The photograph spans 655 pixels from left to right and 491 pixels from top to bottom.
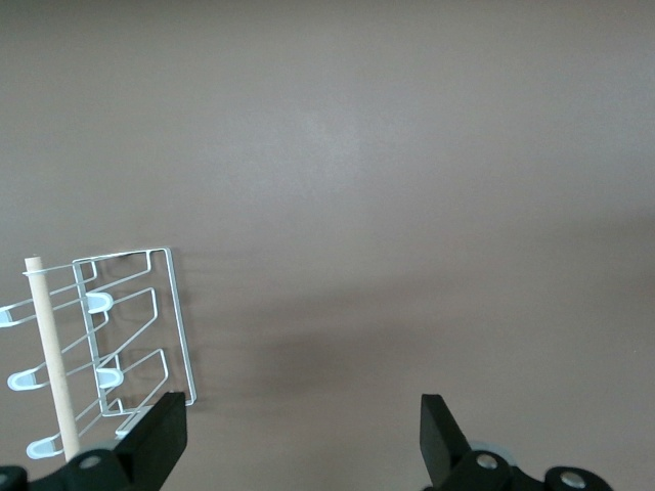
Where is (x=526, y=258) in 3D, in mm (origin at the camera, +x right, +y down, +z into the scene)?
(276, 12, 556)

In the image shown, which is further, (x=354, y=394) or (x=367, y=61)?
(x=354, y=394)

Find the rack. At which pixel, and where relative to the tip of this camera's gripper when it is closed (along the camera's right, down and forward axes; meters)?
[133,327], offset (-0.275, 0.051, 0.406)

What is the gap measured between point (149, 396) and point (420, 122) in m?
0.542

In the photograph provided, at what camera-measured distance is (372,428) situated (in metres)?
0.585

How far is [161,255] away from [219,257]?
0.273 feet

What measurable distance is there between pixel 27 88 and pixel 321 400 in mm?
584

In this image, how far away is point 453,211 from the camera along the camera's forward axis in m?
0.544

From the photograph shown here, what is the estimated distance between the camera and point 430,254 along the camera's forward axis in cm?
55.1

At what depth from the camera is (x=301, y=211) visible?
54.1 centimetres

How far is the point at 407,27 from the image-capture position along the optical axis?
514 mm

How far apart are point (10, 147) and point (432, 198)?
57.6cm

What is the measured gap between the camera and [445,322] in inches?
22.28

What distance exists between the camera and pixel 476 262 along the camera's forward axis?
0.555 meters

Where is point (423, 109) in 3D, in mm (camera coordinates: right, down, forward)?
(123, -186, 526)

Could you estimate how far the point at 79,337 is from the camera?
57.1 centimetres
